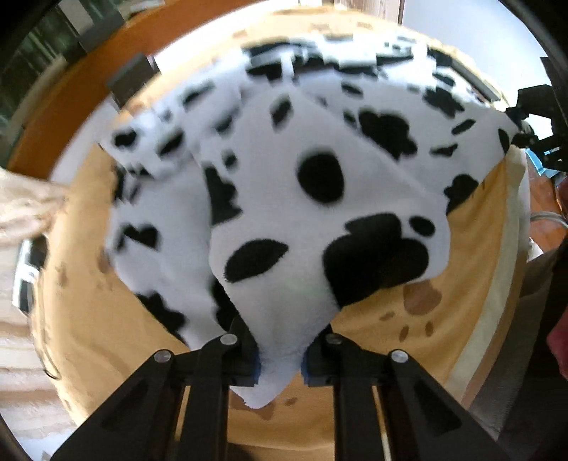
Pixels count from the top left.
What's the camera's distance to point x=141, y=181 in meters? -> 0.203 metres from the camera.
Could you figure out which of point x=433, y=297 and point x=272, y=359 is farther away? -> Point x=433, y=297 is the farther one.
Work out whether point x=127, y=95 or point x=396, y=373 is the more distant one. -> It would be point x=127, y=95.
What's the as-the-crow-flies distance from point x=272, y=359 to point x=127, y=95 in meters? -> Straight line: 0.470 metres.
what is distance between point x=153, y=335 and point x=433, y=297
I need it in meters. -> ~0.260 metres
Point x=277, y=315 is how far from the camera in meters? -> Close to 0.090 metres.
What is the depth value of point x=153, y=335 in meters? -> I'd estimate 0.174 metres.
Point x=396, y=373 is how far from point x=141, y=181 in meters? -> Roughly 0.268 metres.
